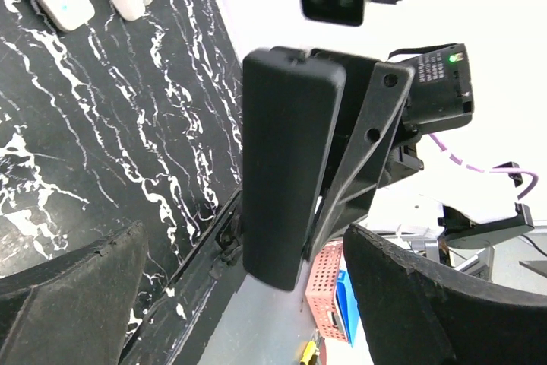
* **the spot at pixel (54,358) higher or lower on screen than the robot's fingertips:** Lower
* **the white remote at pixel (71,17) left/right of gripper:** Left
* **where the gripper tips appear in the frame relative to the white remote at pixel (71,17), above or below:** Below
